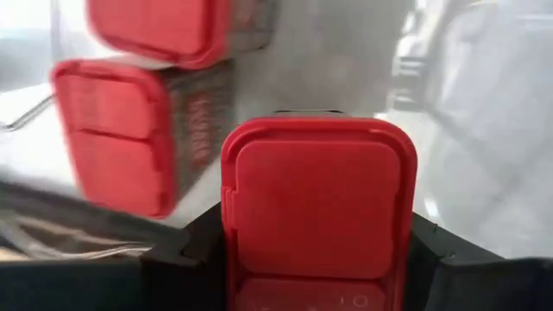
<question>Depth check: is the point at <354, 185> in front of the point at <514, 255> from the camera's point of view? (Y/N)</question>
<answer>Y.</answer>
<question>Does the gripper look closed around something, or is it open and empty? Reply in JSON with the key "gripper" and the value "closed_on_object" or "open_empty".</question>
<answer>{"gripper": "closed_on_object"}</answer>
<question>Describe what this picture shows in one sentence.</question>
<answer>A red-topped container sits between the dark fingers of a gripper, with two similar red-topped containers on a pale, blurry surface behind it.</answer>
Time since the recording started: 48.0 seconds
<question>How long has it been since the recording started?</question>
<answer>It has been 48.0 seconds since the recording started.</answer>
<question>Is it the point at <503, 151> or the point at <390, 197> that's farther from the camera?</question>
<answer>The point at <503, 151>.</answer>
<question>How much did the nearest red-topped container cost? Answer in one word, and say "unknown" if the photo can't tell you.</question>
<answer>Unknown</answer>
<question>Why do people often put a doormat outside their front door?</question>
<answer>It lets people wipe dirt and water off their shoes before they come inside.</answer>
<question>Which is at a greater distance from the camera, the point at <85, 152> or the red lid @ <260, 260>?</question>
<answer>The point at <85, 152>.</answer>
